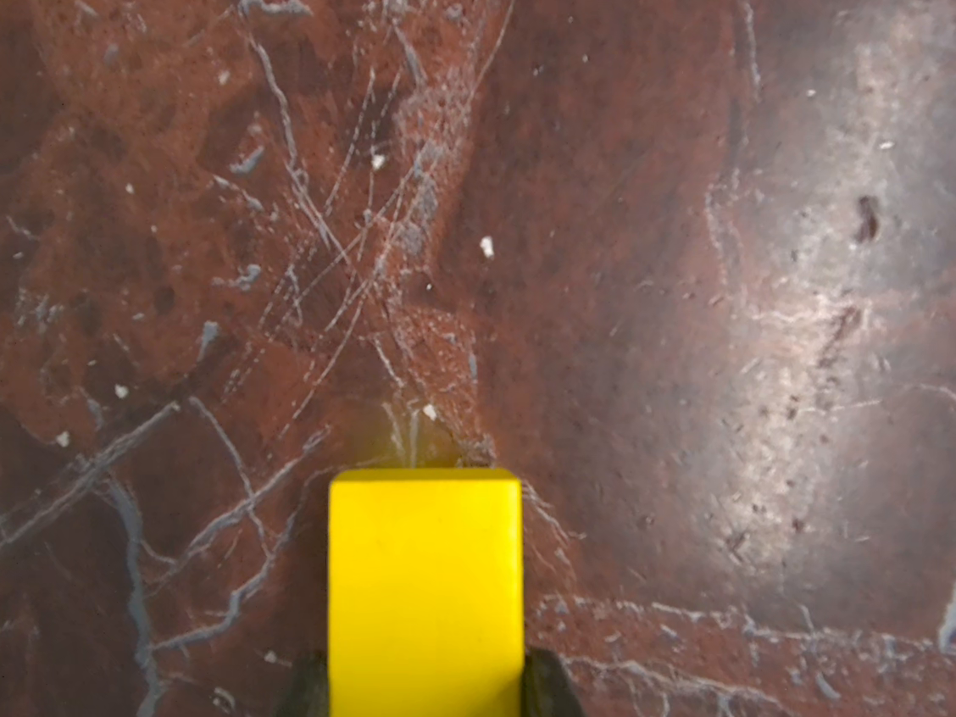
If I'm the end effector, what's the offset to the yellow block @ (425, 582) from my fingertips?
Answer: 0.001 meters left, 0.020 meters up and 0.001 meters forward.
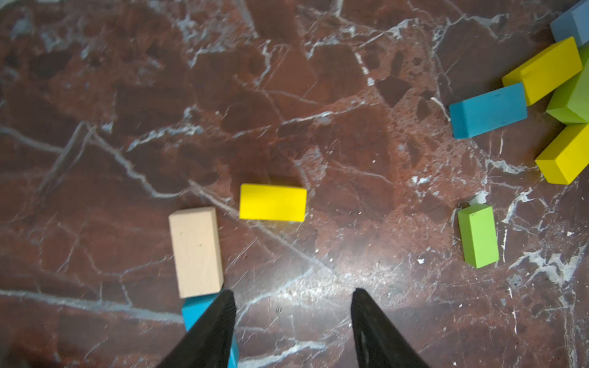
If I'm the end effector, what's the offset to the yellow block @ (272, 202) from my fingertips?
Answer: 0.016 meters left, 0.005 meters up and 0.071 meters forward.
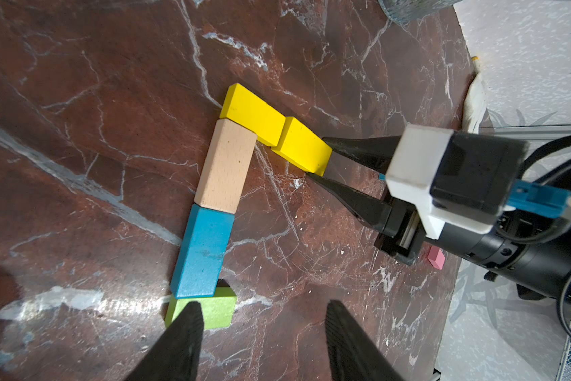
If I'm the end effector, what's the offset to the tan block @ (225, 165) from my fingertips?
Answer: 0.027 meters left, 0.027 meters up and 0.086 meters forward.
